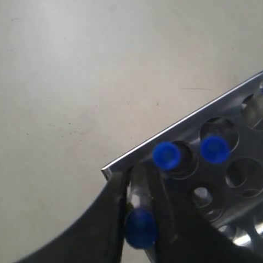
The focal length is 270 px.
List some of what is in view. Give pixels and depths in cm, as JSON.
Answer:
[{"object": "blue-capped tube", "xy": [140, 228], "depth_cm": 9.4}]

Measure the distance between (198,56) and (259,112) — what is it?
0.110 meters

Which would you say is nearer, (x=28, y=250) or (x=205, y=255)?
(x=205, y=255)

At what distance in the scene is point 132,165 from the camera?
154mm

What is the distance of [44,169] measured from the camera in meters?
0.254

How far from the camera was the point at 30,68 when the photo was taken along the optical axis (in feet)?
0.871

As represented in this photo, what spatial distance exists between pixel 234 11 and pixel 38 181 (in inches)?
9.24

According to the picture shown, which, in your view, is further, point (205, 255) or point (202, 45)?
point (202, 45)

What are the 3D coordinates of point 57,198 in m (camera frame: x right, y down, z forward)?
(-0.066, 0.060, 0.250)

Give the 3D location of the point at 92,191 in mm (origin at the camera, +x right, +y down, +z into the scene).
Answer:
(-35, 53, 245)

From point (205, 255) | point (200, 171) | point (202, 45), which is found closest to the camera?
point (205, 255)

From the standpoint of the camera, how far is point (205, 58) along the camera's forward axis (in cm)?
23.7

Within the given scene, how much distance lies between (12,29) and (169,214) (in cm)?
26.3

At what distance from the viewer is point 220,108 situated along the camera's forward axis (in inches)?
5.97

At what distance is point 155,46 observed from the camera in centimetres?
24.6

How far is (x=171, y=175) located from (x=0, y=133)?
0.186 metres

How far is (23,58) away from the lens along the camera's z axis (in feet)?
0.879

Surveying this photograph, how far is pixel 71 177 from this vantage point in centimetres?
24.9
